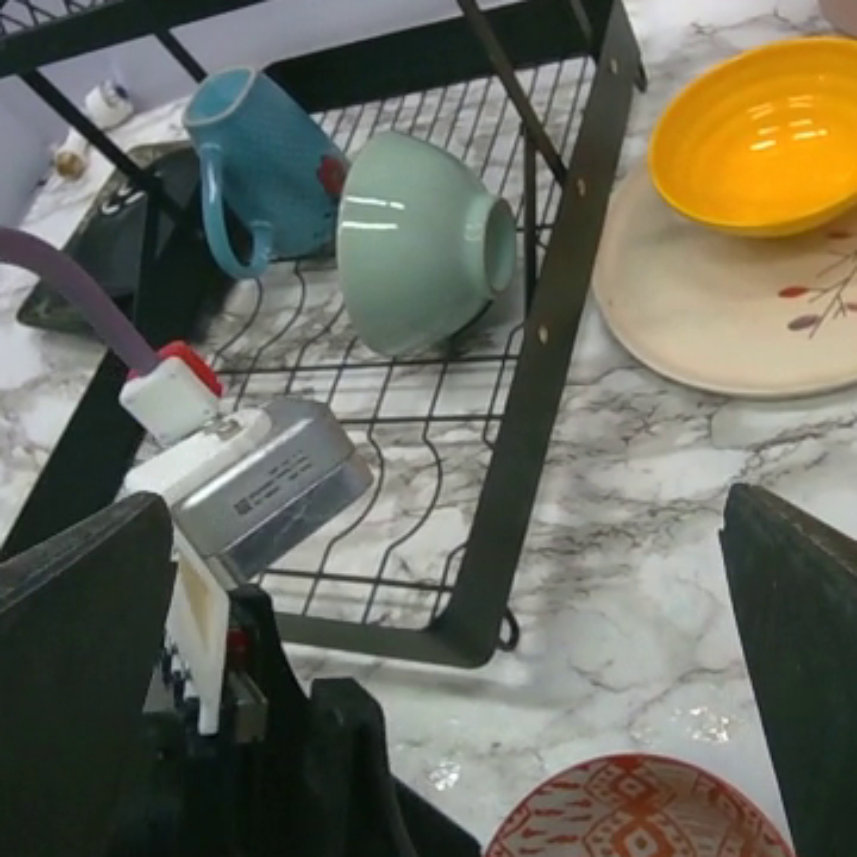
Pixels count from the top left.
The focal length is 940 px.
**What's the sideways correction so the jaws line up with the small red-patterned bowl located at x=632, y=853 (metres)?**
Right: 0.061 m.

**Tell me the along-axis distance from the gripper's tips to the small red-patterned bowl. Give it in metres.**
About 0.008 m.

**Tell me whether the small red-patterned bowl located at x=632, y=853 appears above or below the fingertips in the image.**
Below.

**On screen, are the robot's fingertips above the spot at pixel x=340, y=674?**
Yes.

